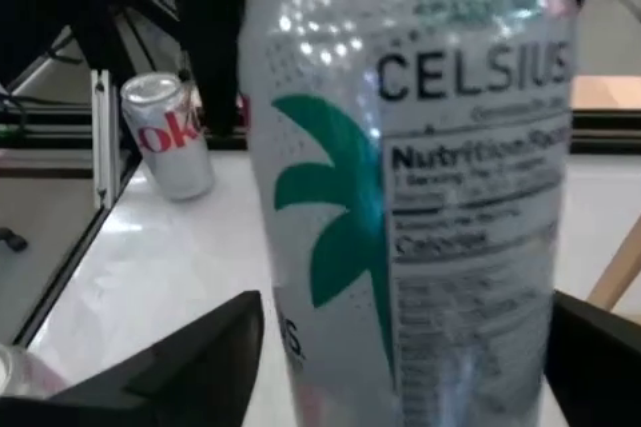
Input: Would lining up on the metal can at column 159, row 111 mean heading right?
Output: No
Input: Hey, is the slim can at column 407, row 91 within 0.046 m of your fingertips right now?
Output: No
